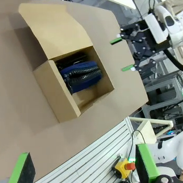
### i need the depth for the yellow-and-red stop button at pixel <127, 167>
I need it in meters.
about 0.868 meters

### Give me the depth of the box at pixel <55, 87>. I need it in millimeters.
about 514 millimeters

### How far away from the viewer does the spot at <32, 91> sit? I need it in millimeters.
about 536 millimeters

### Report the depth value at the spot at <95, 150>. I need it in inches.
about 33.4 inches

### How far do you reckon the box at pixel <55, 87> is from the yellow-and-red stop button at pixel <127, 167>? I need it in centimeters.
about 58.7 centimeters

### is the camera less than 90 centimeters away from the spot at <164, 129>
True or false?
false

